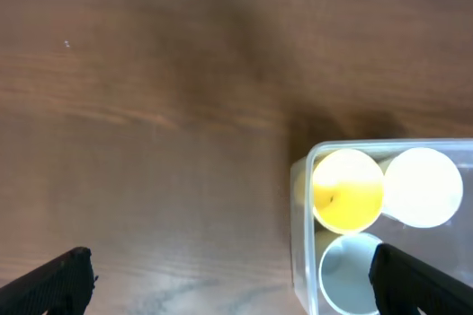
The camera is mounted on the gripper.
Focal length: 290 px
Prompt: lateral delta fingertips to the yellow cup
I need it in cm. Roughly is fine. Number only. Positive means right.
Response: +14

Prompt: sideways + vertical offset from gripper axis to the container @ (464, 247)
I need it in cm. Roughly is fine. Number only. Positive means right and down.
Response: (+31, +19)

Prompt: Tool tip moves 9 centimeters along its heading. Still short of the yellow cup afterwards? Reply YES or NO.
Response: YES

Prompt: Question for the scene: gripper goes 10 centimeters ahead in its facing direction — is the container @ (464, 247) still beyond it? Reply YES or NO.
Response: YES

